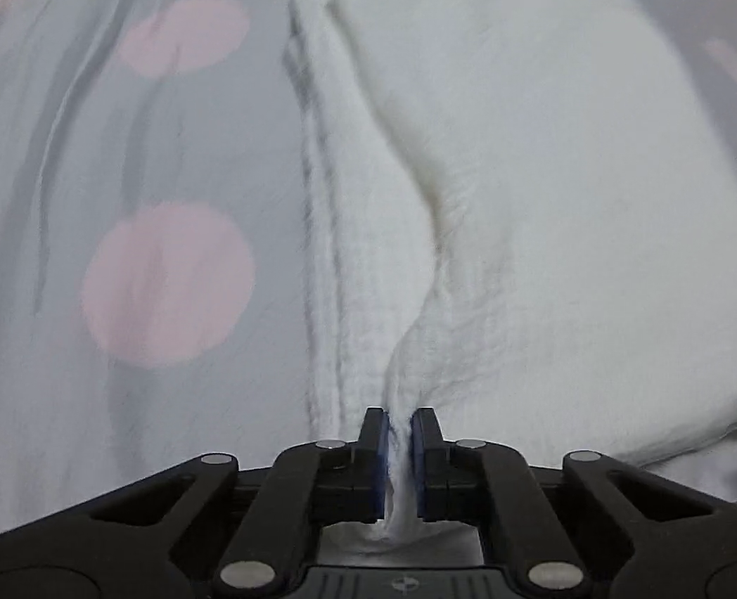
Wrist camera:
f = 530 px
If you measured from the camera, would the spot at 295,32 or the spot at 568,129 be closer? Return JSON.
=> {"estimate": "spot at 568,129"}
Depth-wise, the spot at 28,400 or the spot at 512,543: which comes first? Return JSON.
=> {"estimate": "spot at 512,543"}
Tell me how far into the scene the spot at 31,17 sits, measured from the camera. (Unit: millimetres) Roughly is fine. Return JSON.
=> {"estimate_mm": 229}
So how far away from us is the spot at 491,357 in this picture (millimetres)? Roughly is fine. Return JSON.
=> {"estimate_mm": 150}
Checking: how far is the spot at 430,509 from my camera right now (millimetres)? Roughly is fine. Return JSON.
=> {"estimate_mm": 98}
